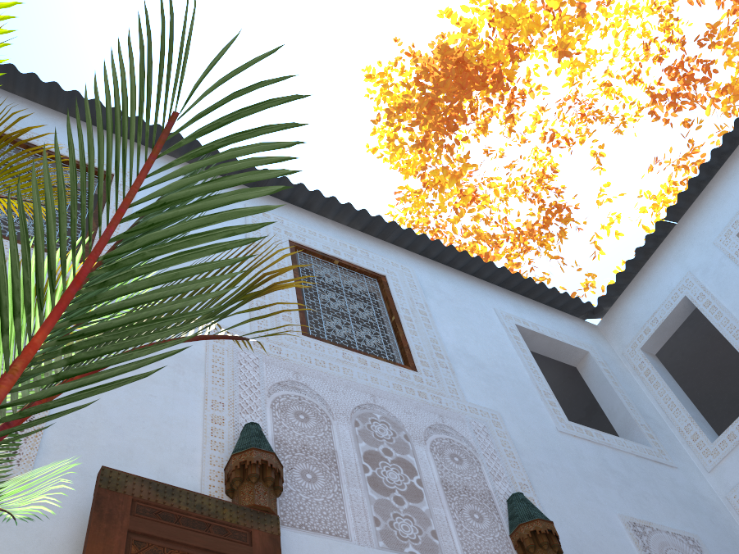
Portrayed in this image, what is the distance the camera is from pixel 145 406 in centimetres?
249

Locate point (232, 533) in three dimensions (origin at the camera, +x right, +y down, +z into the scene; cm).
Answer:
(-41, 77, 207)

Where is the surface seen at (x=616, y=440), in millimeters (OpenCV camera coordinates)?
(1416, 933, 4037)

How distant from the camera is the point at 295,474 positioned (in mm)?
2541

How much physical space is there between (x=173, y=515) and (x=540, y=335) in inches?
133

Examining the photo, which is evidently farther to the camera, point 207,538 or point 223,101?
point 207,538

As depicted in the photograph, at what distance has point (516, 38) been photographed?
9.06 meters

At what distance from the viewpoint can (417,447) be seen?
120 inches

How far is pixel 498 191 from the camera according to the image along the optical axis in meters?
9.28

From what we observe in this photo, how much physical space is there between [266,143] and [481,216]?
8128mm

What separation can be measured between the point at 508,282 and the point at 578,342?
2.19ft

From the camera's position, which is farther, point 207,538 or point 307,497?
point 307,497

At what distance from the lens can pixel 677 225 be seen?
5.22 m

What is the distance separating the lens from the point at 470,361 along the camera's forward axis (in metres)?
4.01

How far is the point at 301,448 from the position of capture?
268 centimetres

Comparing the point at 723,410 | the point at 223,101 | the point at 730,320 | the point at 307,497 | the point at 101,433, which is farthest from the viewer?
the point at 723,410

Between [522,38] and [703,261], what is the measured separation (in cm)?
451

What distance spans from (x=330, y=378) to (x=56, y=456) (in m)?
1.32

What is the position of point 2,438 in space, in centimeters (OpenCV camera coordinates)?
(-41, 18, 79)

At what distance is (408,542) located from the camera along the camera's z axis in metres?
2.51

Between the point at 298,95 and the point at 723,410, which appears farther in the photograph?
the point at 723,410

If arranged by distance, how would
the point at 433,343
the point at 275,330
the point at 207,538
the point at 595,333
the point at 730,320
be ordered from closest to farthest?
the point at 207,538
the point at 275,330
the point at 433,343
the point at 730,320
the point at 595,333

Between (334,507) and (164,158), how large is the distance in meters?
2.63
